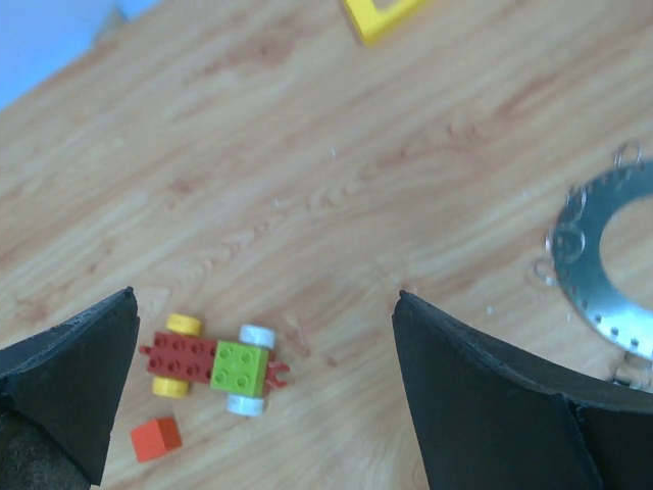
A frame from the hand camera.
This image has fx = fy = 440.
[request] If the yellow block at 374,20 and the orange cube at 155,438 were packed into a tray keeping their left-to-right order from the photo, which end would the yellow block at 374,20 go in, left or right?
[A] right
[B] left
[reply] [A] right
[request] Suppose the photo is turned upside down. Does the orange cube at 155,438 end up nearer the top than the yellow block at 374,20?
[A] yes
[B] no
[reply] [A] yes
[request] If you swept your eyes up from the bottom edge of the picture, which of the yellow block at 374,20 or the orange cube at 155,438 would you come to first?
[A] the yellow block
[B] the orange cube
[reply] [B] the orange cube
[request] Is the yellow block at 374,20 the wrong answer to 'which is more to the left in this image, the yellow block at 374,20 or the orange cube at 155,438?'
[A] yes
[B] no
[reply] [A] yes
